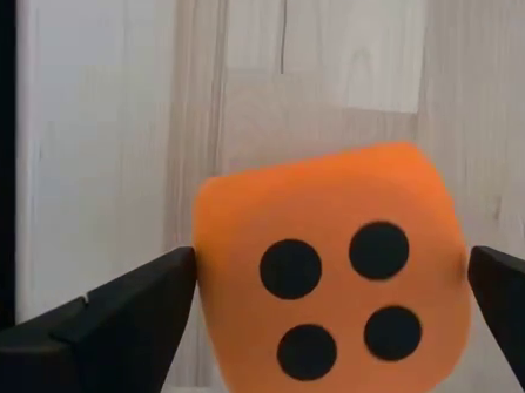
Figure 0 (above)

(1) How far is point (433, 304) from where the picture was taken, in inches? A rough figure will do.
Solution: 4
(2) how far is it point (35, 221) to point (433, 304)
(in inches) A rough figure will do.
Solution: 7
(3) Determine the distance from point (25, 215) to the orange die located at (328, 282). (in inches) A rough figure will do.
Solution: 6
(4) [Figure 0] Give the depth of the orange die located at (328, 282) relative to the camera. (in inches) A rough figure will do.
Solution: 4
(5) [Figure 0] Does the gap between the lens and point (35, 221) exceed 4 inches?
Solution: Yes.
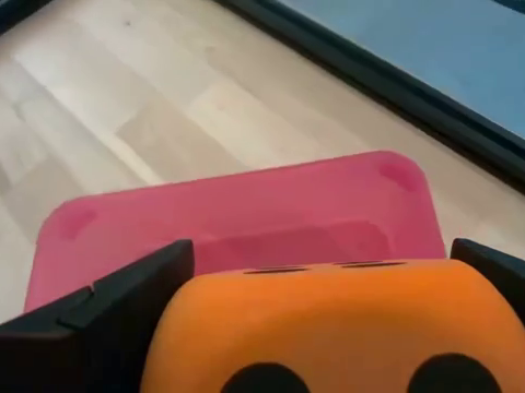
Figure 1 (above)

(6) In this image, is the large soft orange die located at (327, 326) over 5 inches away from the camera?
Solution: No.
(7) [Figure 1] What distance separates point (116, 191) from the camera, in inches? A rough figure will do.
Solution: 11
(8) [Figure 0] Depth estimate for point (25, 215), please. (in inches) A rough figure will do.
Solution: 7
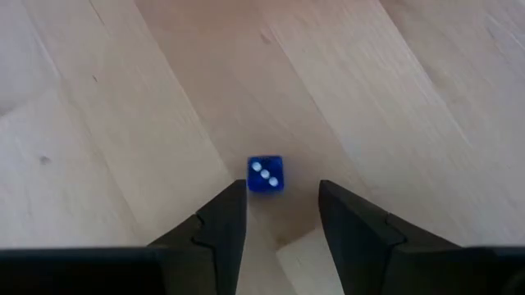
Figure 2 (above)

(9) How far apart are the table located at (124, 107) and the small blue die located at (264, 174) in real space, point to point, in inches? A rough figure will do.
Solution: 3
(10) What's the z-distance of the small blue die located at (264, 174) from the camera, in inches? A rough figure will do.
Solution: 4
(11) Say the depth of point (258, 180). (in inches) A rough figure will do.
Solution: 4
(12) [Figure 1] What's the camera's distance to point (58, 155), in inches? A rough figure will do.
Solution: 11
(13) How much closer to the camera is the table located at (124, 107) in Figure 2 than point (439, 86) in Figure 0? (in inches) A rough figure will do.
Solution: 2
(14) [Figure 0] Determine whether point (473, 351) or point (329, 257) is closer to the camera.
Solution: point (329, 257)
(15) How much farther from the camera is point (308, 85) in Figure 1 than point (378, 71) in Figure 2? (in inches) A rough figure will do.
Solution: 6
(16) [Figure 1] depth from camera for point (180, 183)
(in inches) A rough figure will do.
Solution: 10
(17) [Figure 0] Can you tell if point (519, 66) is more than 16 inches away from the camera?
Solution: No.
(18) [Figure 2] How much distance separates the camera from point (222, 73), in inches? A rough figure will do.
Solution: 5
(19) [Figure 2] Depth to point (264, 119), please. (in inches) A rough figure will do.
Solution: 5
